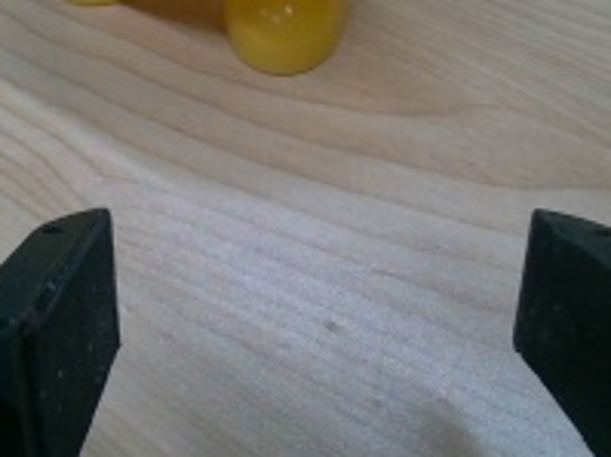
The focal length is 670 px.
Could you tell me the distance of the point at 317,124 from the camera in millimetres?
161

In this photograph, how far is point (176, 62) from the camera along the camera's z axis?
17.3 centimetres

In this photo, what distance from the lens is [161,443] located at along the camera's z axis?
119 millimetres

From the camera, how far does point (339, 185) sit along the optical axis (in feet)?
0.497

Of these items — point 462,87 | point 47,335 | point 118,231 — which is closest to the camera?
point 47,335

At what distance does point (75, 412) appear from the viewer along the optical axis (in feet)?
0.258

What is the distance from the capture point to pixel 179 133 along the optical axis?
0.159 m

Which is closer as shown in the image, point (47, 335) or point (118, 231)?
point (47, 335)

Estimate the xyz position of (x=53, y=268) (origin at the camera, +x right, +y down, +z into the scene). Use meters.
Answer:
(-0.030, 0.005, 0.078)

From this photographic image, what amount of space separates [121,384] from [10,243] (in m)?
0.043

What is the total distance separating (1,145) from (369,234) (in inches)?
3.57

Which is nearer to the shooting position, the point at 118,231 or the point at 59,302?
the point at 59,302

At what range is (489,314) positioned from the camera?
0.134 metres

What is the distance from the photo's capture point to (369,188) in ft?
0.495

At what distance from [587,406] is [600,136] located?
9.1 centimetres

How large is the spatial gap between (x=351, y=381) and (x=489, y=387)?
0.026 meters

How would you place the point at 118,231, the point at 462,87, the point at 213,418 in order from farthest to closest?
the point at 462,87
the point at 118,231
the point at 213,418

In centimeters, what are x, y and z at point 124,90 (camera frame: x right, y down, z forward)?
(-4.6, -3.5, 16.7)

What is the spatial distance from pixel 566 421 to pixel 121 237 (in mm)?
95

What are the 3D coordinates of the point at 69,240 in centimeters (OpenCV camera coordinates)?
(-3.1, 0.2, 8.5)

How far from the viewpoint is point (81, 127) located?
16.1cm

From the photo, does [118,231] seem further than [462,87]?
No

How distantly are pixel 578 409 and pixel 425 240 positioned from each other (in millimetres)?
60
